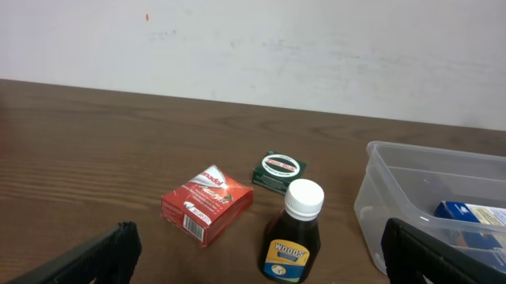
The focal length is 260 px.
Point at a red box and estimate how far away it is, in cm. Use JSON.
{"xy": [202, 206], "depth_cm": 28.1}
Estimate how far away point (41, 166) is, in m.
0.357
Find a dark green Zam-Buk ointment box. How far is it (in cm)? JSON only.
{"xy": [280, 170], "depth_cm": 37.0}
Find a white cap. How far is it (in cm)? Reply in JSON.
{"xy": [304, 196], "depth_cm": 20.4}
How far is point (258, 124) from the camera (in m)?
0.541
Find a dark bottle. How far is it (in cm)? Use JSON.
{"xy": [290, 245], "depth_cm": 22.1}
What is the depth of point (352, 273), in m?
0.272
